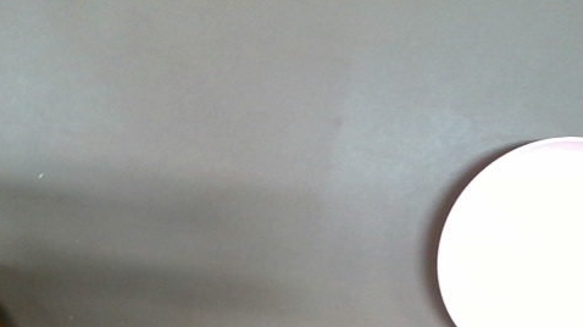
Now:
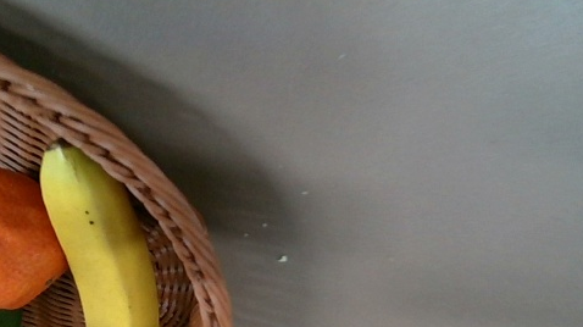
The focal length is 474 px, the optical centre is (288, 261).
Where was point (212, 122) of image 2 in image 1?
[14, 281]
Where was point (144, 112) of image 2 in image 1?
out of view
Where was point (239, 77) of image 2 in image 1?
[26, 256]
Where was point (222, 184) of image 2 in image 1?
[23, 317]
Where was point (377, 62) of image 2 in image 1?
[96, 243]
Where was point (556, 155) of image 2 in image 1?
[201, 282]
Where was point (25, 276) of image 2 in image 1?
out of view
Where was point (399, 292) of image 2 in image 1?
out of view
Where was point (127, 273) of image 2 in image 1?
out of view
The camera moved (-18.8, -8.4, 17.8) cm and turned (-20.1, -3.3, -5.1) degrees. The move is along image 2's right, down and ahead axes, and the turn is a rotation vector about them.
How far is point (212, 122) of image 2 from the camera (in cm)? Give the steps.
Match in image 1: (14, 281)
Lens distortion: small
Corrected for the turn = (14, 281) rotated by (20.1, 3.3, 5.1) degrees = (42, 88)
Shift in x = 42 − 212 = -170 px
Pixels from centre = 42 − 288 = -246 px
Depth = (focal length × move right − pixels from centre × move ahead) / shift = (474 × (-18.8) − (-246) × 17.8) / (-170) = (-8911.2 − (-4378.8)) / (-170) = -4532.4 / (-170) = 26.7 cm
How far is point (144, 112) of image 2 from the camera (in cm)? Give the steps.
Match in image 1: out of view, so can't triangulate
Estimated depth ≈ 26.2 cm
